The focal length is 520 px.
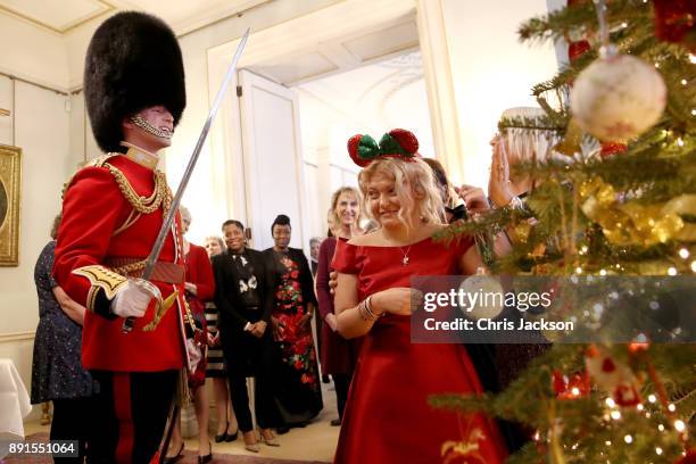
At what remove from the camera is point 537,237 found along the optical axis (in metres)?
0.82

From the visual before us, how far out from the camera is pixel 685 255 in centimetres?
69

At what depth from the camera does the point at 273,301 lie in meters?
3.66

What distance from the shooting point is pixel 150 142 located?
61.3 inches

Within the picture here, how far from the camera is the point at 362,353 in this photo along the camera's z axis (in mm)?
1450

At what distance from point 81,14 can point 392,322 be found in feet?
15.5

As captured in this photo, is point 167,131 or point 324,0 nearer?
point 167,131

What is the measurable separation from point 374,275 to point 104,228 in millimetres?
706

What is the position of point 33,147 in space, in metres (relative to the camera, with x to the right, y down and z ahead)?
(-3.03, -0.82, 5.04)

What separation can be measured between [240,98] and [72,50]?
84.2 inches

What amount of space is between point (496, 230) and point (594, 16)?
0.37 m

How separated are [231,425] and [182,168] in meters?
2.13

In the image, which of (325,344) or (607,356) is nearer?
(607,356)

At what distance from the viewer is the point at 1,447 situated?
6.69 feet

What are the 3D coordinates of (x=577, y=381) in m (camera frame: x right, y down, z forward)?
(0.39, 0.26, 0.90)

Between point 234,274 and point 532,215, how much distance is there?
293 cm

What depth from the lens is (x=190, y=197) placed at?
14.3 ft

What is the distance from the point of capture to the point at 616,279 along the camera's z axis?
720 mm

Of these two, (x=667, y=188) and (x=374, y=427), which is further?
(x=374, y=427)

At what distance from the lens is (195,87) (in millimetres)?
4434

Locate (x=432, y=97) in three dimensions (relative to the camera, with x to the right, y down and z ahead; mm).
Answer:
(559, -889, 3445)

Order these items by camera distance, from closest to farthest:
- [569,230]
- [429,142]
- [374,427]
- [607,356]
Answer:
[607,356], [569,230], [374,427], [429,142]

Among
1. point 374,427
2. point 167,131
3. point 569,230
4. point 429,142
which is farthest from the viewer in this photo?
point 429,142
